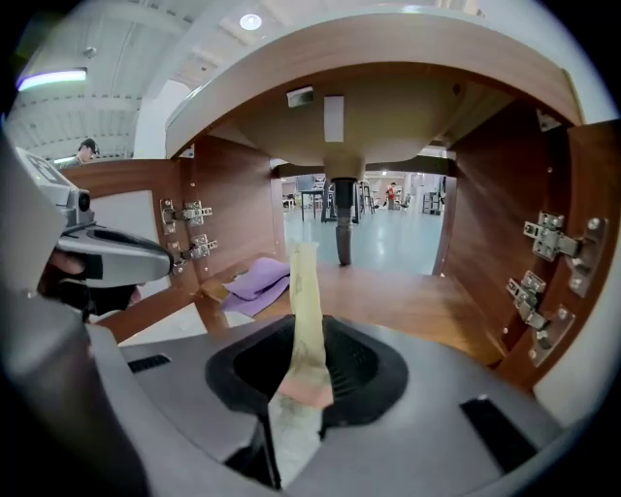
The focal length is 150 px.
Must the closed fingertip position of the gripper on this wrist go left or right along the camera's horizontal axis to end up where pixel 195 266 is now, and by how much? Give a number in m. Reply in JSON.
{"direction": "left", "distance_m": 0.236}

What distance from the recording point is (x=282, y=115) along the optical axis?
155 mm

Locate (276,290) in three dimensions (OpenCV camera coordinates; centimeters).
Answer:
(-6.0, 7.6, 23.6)

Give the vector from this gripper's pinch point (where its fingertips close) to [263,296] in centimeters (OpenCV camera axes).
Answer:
(-7.1, 3.0, 11.8)

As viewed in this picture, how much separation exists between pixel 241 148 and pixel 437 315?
21.95 inches

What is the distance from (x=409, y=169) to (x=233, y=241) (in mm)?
521

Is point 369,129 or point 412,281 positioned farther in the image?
point 412,281

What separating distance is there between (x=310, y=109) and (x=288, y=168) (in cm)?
35.1

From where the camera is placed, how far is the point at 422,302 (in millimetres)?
201

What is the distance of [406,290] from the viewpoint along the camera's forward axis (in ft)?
0.78

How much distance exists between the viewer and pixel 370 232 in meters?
1.48

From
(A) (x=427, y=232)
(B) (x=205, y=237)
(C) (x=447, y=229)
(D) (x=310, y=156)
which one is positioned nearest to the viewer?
(D) (x=310, y=156)

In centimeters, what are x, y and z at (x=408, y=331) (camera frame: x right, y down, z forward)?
(12.7, 11.2, 15.4)

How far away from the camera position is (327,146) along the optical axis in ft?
0.64

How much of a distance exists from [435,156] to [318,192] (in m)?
1.56

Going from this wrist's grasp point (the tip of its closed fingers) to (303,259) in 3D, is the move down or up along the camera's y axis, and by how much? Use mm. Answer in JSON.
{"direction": "up", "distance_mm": 39}

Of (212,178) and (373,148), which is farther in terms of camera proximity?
(212,178)

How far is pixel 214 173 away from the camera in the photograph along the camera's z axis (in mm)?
281

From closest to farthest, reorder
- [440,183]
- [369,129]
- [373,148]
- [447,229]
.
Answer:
[369,129], [373,148], [447,229], [440,183]

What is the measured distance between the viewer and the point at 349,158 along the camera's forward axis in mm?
213

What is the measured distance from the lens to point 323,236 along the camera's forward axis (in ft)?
4.29

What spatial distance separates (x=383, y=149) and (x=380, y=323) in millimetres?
259

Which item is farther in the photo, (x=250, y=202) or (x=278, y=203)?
(x=278, y=203)

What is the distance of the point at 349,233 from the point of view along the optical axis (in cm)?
28.2

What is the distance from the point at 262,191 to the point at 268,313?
375 millimetres

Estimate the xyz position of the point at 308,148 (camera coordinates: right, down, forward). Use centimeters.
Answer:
(-0.6, -15.8, 21.2)

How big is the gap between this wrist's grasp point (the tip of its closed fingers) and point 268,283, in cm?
14.4
